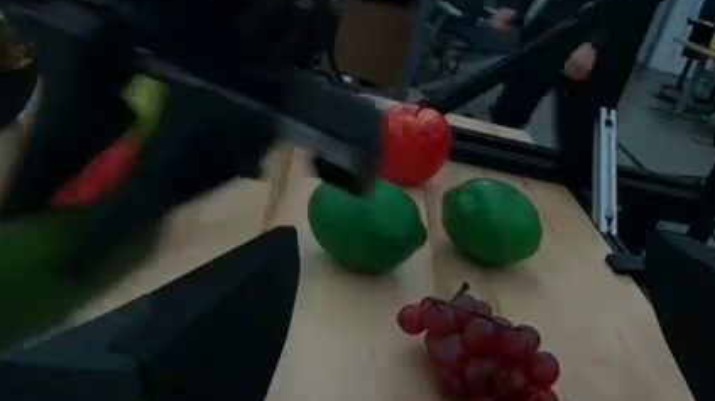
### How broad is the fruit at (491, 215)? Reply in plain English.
For the fruit at (491, 215), the width is 3.1in.

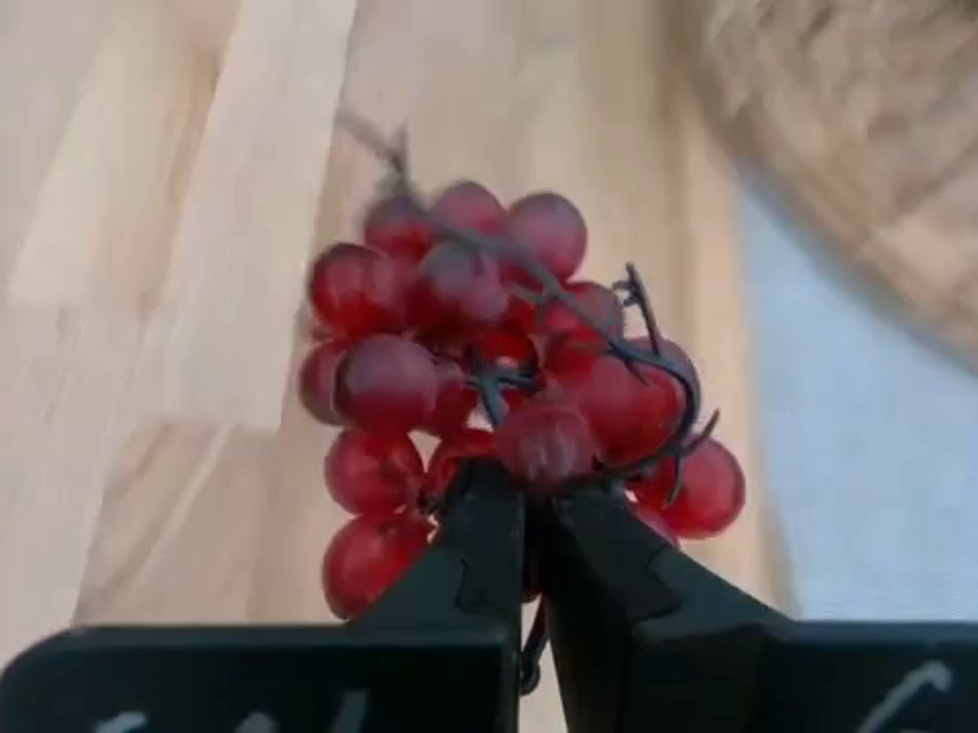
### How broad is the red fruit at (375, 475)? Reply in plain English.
For the red fruit at (375, 475), the width is 0.7in.

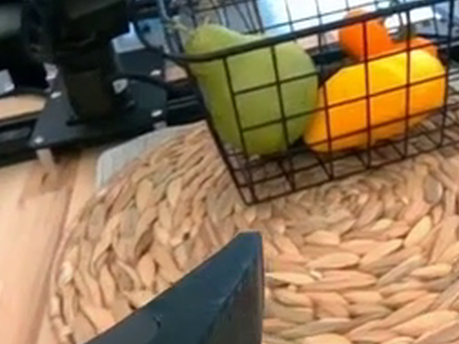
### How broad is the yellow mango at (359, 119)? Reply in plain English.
For the yellow mango at (359, 119), the width is 2.2in.

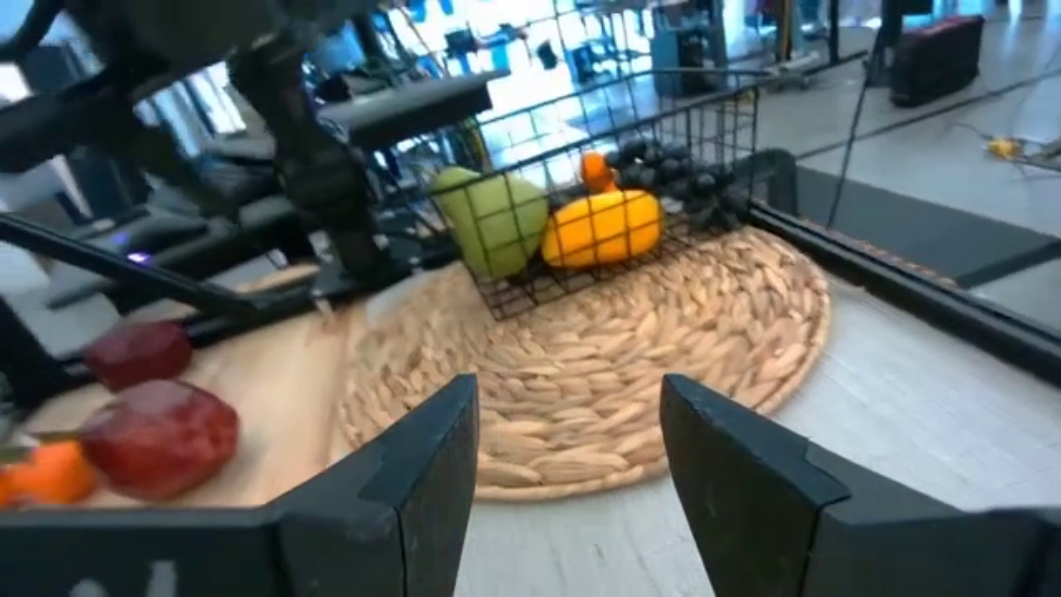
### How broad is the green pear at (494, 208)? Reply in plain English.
For the green pear at (494, 208), the width is 2.8in.

